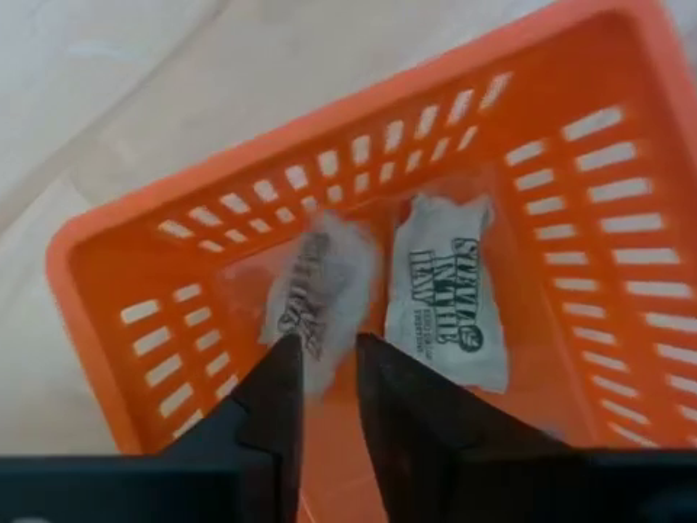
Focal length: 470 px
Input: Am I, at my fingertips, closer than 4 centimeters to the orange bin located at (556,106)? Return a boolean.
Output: False
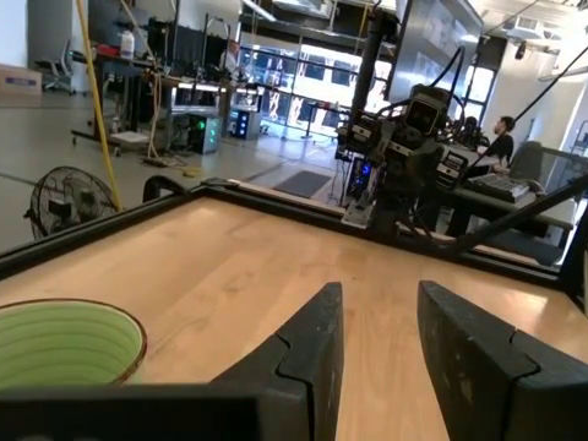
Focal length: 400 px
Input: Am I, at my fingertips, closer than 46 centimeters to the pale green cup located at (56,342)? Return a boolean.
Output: True
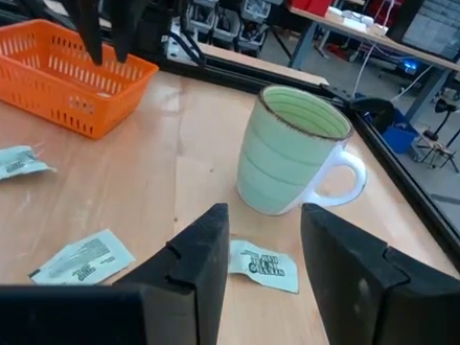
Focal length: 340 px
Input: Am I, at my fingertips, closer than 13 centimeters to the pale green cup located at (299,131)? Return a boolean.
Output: False
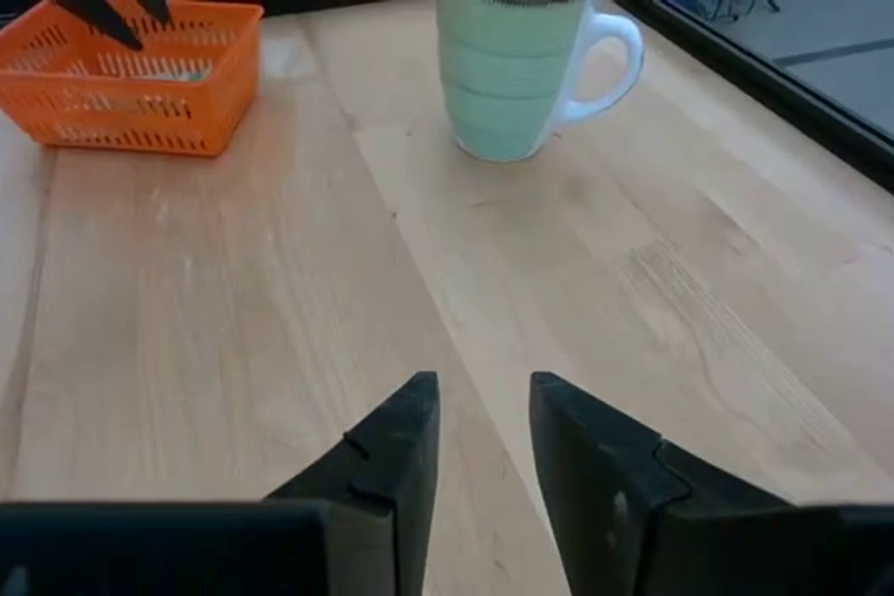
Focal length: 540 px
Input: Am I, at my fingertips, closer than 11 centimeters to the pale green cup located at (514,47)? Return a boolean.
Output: False
